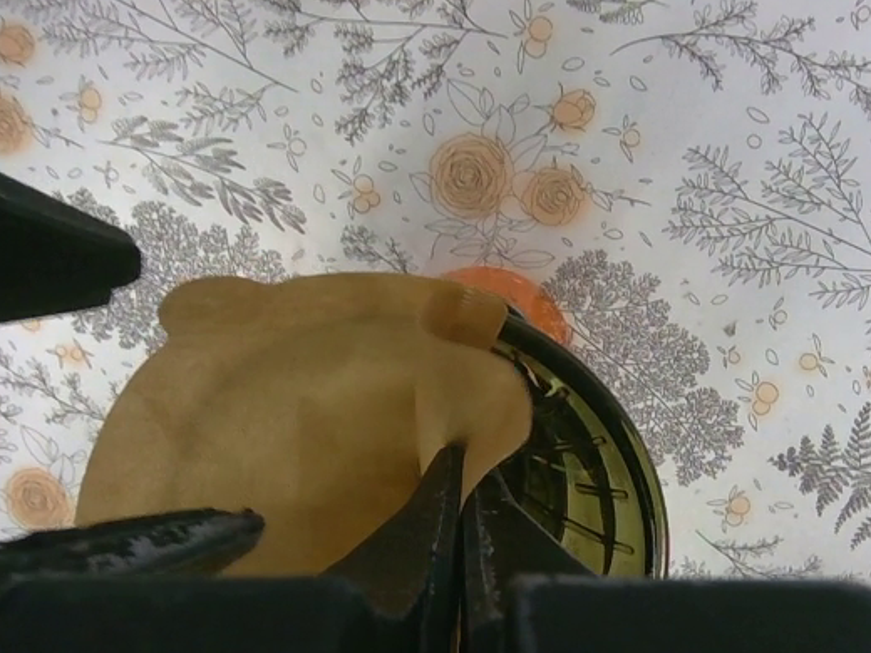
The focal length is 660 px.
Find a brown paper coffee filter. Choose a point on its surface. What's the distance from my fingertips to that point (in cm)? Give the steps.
Where the fingertips would meet: at (459, 466), depth: about 14.9 cm
Brown paper coffee filter: at (298, 399), depth: about 13.0 cm
Ahead = object depth - fingertip depth = 13.0 - 14.9 = -1.9 cm
Right of the fingertips: about -3.2 cm
Down from the fingertips: about -1.6 cm
Distance = sqrt(ahead^2 + right^2 + down^2) = sqrt((-1.9)^2 + (-3.2)^2 + (-1.6)^2) = 4.1 cm
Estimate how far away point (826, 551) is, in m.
0.336
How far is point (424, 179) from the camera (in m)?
0.315
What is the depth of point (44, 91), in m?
0.322
